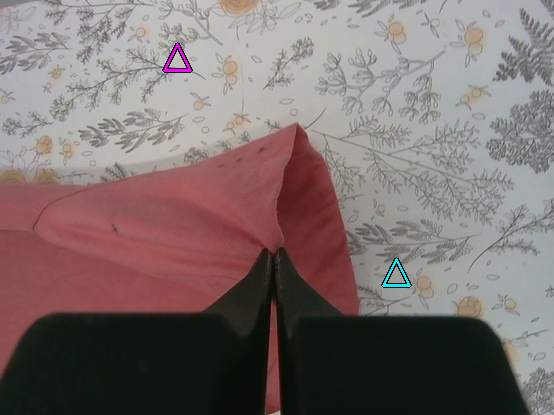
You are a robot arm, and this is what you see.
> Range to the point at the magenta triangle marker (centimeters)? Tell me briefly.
It's about 30.2 cm away.
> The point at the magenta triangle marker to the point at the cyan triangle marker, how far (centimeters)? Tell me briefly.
Close to 26.5 cm.
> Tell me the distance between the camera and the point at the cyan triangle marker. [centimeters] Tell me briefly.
Close to 27.1 cm.
